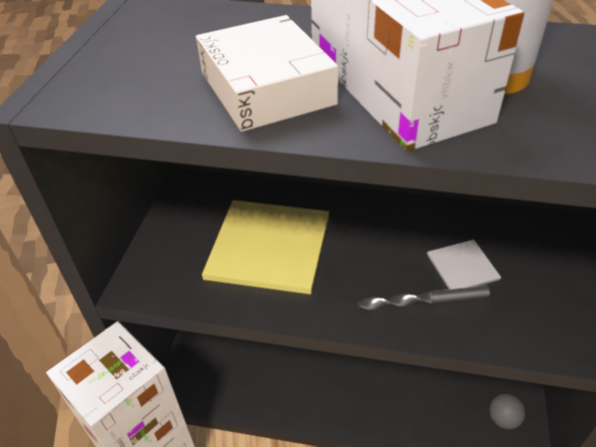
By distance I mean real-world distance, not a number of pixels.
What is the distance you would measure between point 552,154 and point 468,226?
0.236 meters

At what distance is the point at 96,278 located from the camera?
1.652 feet

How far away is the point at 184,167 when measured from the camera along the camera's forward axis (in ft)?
2.099

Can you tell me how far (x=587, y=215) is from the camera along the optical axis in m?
0.568

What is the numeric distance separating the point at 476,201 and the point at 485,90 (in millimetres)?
274

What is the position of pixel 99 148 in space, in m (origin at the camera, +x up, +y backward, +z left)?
(0.048, -0.369, 0.128)

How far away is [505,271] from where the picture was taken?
520 mm

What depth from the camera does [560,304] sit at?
491mm

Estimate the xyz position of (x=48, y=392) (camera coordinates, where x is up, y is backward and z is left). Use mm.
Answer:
(-391, -1327, 578)

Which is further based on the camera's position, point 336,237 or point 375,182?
point 336,237

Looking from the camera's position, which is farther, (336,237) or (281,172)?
(336,237)

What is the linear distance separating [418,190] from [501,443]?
0.287 m

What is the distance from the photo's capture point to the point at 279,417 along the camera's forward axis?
2.080ft

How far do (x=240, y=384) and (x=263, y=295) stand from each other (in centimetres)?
20.1

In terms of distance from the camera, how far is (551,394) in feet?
2.027

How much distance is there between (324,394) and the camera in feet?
2.138

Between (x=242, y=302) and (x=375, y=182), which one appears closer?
(x=375, y=182)
